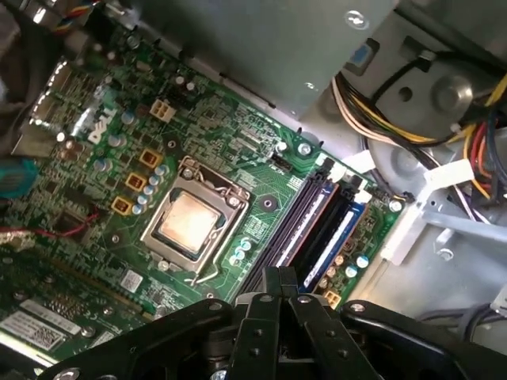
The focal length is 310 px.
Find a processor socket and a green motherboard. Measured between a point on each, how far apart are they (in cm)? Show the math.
Processor socket: pixel (203, 207), depth ≈ 20.5 cm
Green motherboard: pixel (166, 188), depth ≈ 20.6 cm
Difference in the image plane ≈ 2.7 cm
Depth difference = 20.6 - 20.5 = 0.1 cm
Distance = √(difference in the image plane² + depth difference²) = √(2.7² + 0.1²) = 2.7 cm
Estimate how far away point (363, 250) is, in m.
0.213
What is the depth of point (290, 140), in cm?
20.7
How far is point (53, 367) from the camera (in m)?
0.077
